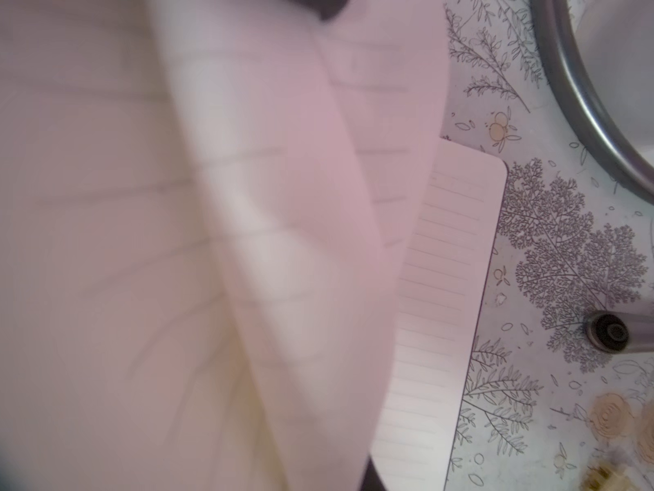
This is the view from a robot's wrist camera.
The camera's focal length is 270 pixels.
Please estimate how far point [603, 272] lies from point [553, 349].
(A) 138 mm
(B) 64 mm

(B)

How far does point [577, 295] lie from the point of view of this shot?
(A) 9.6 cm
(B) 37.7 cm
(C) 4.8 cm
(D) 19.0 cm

(D)

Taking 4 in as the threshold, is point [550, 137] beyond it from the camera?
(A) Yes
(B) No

(A)

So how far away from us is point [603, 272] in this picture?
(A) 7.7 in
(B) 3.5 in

(A)

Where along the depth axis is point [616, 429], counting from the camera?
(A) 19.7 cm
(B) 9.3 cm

(A)

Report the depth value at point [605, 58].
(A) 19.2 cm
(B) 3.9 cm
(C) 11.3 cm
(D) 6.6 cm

(A)

